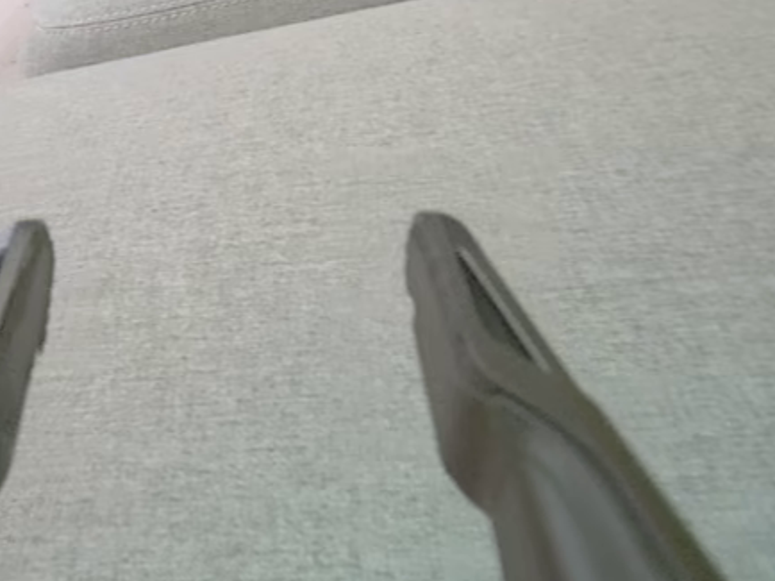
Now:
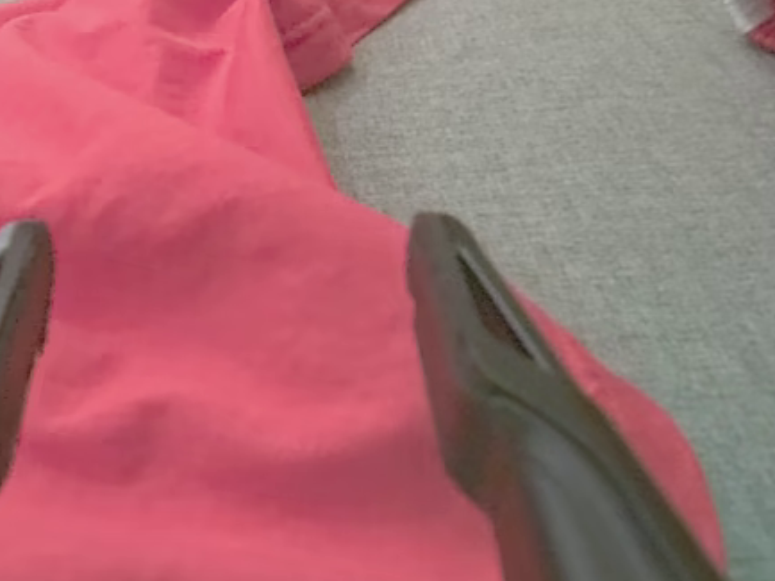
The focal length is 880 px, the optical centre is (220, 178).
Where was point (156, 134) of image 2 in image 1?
hidden
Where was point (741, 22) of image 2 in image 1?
out of view
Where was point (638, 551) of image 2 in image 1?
on the gripper
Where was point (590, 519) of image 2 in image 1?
on the gripper
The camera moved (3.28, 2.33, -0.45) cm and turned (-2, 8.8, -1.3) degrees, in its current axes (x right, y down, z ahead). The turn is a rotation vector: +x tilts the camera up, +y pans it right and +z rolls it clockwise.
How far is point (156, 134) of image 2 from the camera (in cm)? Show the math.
Match in image 1: hidden, so can't triangulate
Depth ≈ 18.3 cm
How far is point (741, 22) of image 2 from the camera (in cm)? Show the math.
Match in image 1: out of view, so can't triangulate
Depth ≈ 23.8 cm
